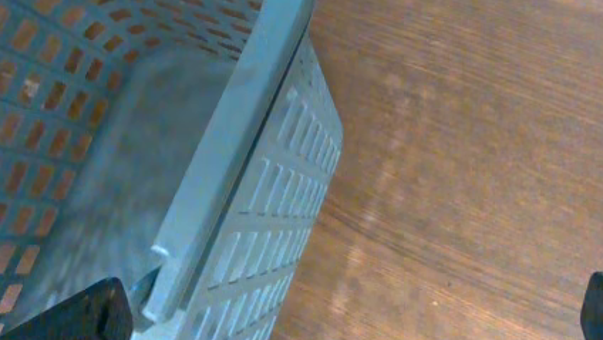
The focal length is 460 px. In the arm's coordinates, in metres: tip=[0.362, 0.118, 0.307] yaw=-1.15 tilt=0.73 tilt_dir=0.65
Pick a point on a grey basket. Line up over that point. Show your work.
Grey basket: pixel (123, 131)
Spot straight below the gripper: (429, 266)
Gap right in the image ~ -0.285 m
Gap up in the image ~ 0.120 m
Image right, in the arm's axes = (cos(yaw), sin(yaw)) = (cos(-1.15), sin(-1.15)) = (0.408, -0.913)
Image up, in the arm's axes = (-sin(yaw), cos(yaw)) = (0.913, 0.408)
Move = gap right * image right + gap up * image up = -0.285 * (0.408, -0.913) + 0.120 * (0.913, 0.408) = (-0.007, 0.309) m
Goal = tip + move = (0.362, 0.118) + (-0.007, 0.309) = (0.355, 0.427) m
Distance to move = sqrt((-0.007)**2 + 0.309**2) = 0.309 m
Already lined up (within 0.02 m)? 0.309 >= 0.02, so no
